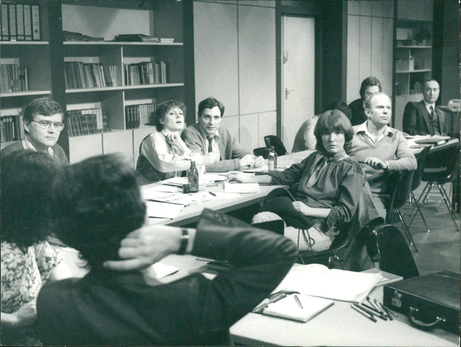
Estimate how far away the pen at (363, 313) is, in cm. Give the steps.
Edges: (351, 304), (377, 321)
Real size across the view: about 10.3 cm
Size in the image = sqrt((377 - 351)^2 + (321 - 304)^2) = 31 px
Focal length: about 550 px
Distance = focal length * real size / size in the image = 550 * 10.3 / 31 = 182.7 cm
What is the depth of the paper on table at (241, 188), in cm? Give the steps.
Edges: (223, 187), (259, 188)
Real size across the view: about 24.6 cm
Size in the image = sqrt((259 - 223)^2 + (188 - 187)^2) = 36 px
Distance = focal length * real size / size in the image = 550 * 24.6 / 36 = 375.8 cm
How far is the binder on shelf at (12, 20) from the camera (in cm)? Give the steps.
Edges: (11, 4), (12, 40)
Real size across the view: about 29.5 cm
Size in the image = sqrt((12 - 11)^2 + (40 - 4)^2) = 36 px
Distance = focal length * real size / size in the image = 550 * 29.5 / 36 = 450.7 cm
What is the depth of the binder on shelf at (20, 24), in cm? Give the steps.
Edges: (19, 4), (20, 39)
Real size across the view: about 29.9 cm
Size in the image = sqrt((20 - 19)^2 + (39 - 4)^2) = 35 px
Distance = focal length * real size / size in the image = 550 * 29.9 / 35 = 469.9 cm
